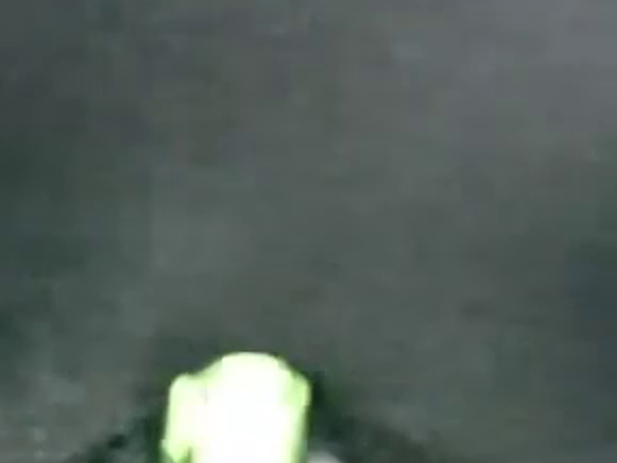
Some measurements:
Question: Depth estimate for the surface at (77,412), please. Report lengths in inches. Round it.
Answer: Approx. 4 in.

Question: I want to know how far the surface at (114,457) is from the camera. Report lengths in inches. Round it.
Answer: Approx. 4 in.

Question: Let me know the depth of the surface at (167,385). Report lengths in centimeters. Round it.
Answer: Approx. 11 cm.

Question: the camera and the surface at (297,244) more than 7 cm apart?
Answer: Yes.

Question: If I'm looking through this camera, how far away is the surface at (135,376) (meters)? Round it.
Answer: Approx. 0.11 m.

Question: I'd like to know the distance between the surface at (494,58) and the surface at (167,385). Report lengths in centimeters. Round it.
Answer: Approx. 5 cm.

